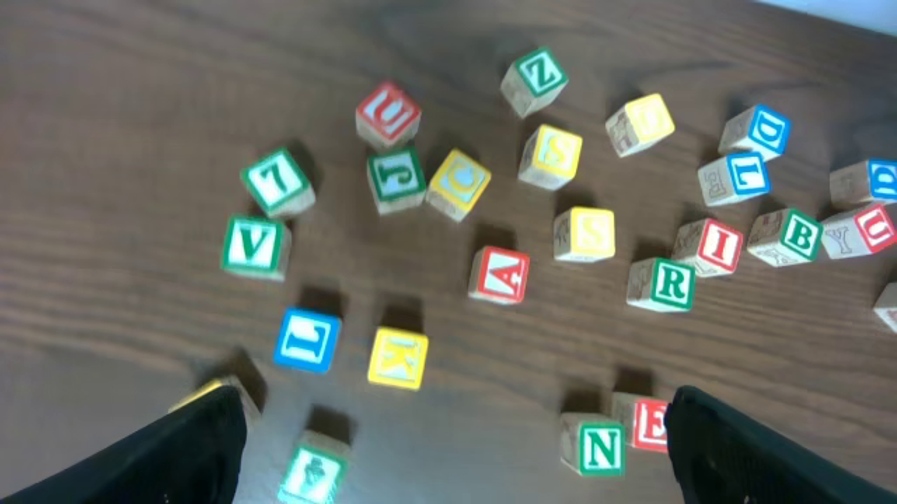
the cube at [534, 83] target offset from the jaw tips (inches; positive means left and down and forward): (-2.2, -1.6, +9.8)
end effector lateral offset to the yellow block at [400, 345] (inches; use signs: + is left): +1.1
forward gap from fingertips along the gripper's pointing direction to the yellow block at [400, 345] (inches): 5.5
